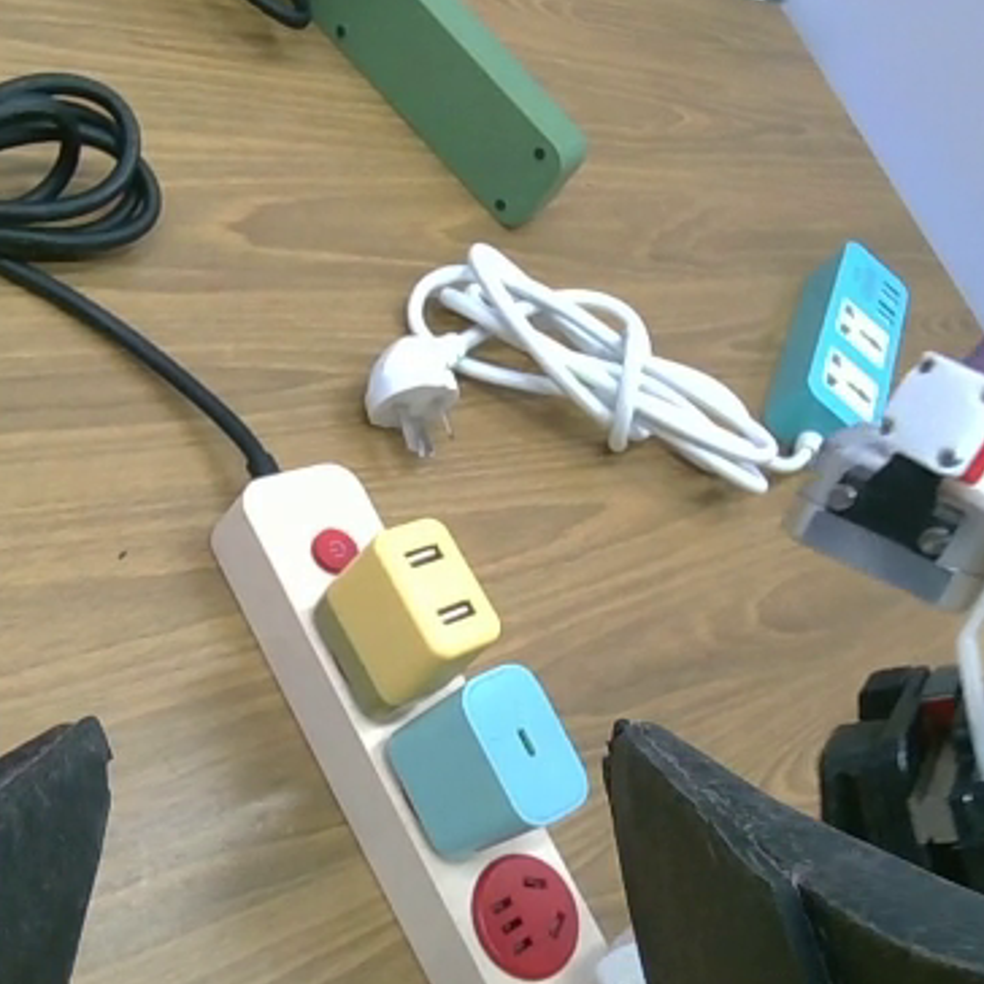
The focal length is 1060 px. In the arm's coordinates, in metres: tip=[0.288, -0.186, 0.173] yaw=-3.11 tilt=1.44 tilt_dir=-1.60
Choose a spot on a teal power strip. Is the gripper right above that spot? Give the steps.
Teal power strip: at (396, 17)
Going straight down, the gripper lands at: (92, 977)
Gap right in the image ≈ 0.064 m
Gap up in the image ≈ 0.415 m
Image right, in the arm's axes = (cos(yaw), sin(yaw)) = (cos(-3.11), sin(-3.11)) = (-1.000, -0.032)
Image up, in the arm's axes = (-sin(yaw), cos(yaw)) = (0.032, -1.000)
Move = gap right · image right + gap up · image up = 0.064 · (-1.000, -0.032) + 0.415 · (0.032, -1.000) = (-0.051, -0.417) m
Target = tip + move = (0.288, -0.186) + (-0.051, -0.417) = (0.237, -0.603) m
Distance to move = √((-0.051)² + (-0.417)²) = 0.420 m
Lined up (within 0.02 m)? 0.420 ≥ 0.02, so no
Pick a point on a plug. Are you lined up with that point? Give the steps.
Plug: at (412, 387)
Going straight down, the gripper lands at: (92, 977)
Gap right in the image ≈ 0.077 m
Gap up in the image ≈ 0.207 m
Image right, in the arm's axes = (cos(yaw), sin(yaw)) = (cos(-3.11), sin(-3.11)) = (-1.000, -0.032)
Image up, in the arm's axes = (-sin(yaw), cos(yaw)) = (0.032, -1.000)
Move = gap right · image right + gap up · image up = 0.077 · (-1.000, -0.032) + 0.207 · (0.032, -1.000) = (-0.070, -0.209) m
Target = tip + move = (0.288, -0.186) + (-0.070, -0.209) = (0.218, -0.395) m
Distance to move = √((-0.070)² + (-0.209)²) = 0.220 m
Lined up (within 0.02 m)? 0.220 ≥ 0.02, so no
